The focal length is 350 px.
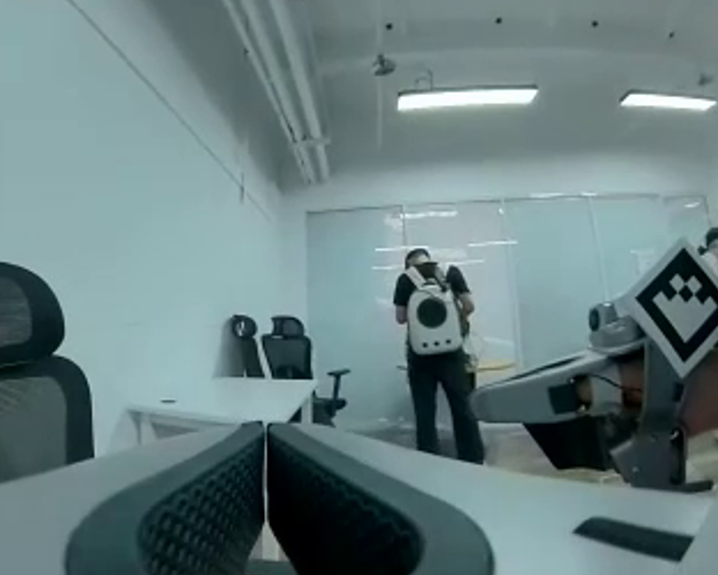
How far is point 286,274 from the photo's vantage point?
3804 millimetres

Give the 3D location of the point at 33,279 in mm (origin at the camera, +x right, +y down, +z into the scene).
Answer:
(-497, -3, 387)

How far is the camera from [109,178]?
102.9 centimetres

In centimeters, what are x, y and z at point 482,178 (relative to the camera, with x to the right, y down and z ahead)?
(153.4, -129.7, 417.3)

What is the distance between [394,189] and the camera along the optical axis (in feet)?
13.540

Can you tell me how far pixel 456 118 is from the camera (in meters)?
4.209

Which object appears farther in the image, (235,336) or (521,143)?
(521,143)

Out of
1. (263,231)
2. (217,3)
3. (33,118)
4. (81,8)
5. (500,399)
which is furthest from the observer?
(263,231)

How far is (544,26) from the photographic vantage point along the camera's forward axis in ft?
10.429

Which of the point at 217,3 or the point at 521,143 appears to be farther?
the point at 521,143

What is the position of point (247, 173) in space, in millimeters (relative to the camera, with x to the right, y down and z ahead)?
(-923, -978, 2741)

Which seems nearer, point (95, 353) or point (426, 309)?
point (95, 353)

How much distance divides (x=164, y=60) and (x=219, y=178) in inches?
34.38

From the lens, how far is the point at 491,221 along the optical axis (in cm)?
411.7

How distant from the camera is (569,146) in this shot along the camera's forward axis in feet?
13.894

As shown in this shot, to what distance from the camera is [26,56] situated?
1.887ft

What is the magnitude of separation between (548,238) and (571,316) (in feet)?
3.076

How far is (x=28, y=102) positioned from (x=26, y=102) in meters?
0.011

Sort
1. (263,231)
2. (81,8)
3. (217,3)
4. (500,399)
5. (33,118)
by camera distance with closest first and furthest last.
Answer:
(500,399)
(33,118)
(81,8)
(217,3)
(263,231)

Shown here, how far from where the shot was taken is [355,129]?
414.8cm

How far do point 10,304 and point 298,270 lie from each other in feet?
11.621

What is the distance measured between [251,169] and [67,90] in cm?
213.4

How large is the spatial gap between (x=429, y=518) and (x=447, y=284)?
245.5 cm
